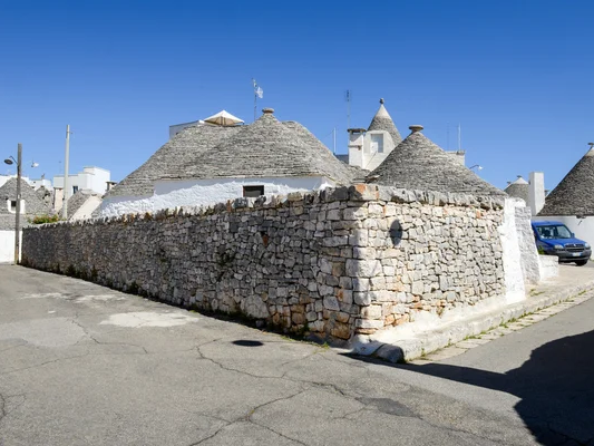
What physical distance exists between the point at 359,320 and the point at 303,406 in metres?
2.36

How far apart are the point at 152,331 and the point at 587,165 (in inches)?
1211

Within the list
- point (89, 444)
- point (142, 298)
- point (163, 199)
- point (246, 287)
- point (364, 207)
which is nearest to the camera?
point (89, 444)

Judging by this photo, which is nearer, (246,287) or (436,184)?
(246,287)

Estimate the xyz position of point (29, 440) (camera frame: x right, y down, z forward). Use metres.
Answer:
(-2.04, 1.66, 3.75)

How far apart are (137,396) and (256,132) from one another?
12901mm

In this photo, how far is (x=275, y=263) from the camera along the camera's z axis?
8187 millimetres

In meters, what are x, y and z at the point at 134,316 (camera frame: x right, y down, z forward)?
(-3.13, 1.79, 9.39)

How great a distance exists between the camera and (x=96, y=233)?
16.4 meters

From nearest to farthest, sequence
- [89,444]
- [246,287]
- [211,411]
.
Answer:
1. [89,444]
2. [211,411]
3. [246,287]

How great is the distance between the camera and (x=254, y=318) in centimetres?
861

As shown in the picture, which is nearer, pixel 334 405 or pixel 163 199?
pixel 334 405

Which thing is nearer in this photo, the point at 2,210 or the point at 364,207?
the point at 364,207

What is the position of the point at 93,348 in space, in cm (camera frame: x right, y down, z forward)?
(-281, 173, 674)

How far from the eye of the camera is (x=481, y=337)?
790 centimetres

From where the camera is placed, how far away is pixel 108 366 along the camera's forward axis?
5.85 metres

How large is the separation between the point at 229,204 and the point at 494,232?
217 inches

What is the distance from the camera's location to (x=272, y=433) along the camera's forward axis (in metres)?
3.96

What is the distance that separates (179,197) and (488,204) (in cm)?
1064

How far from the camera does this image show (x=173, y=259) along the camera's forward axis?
1141 cm

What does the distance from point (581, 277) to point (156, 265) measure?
41.9ft

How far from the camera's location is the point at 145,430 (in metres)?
3.95

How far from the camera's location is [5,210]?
37880 millimetres
